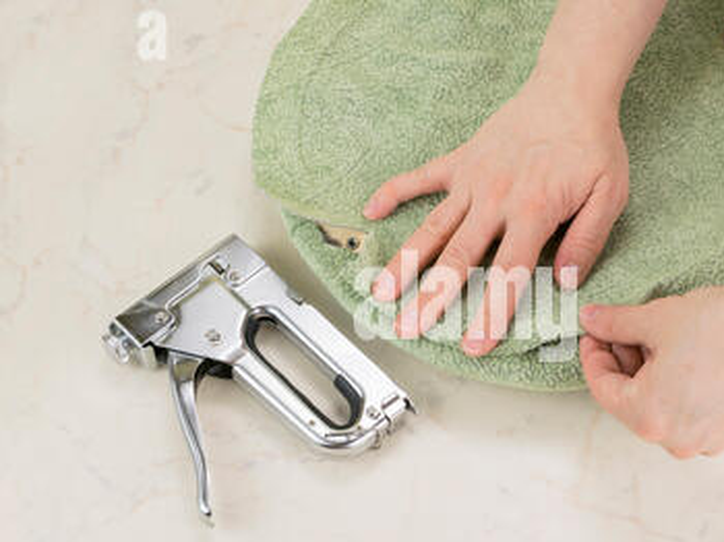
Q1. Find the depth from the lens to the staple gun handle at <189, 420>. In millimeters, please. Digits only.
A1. 829

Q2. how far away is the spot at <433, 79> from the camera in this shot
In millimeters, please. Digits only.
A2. 908

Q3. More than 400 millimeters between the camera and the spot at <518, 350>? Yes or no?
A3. Yes

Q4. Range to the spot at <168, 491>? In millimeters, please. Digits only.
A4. 833

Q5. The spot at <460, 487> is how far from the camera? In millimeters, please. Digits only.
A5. 839

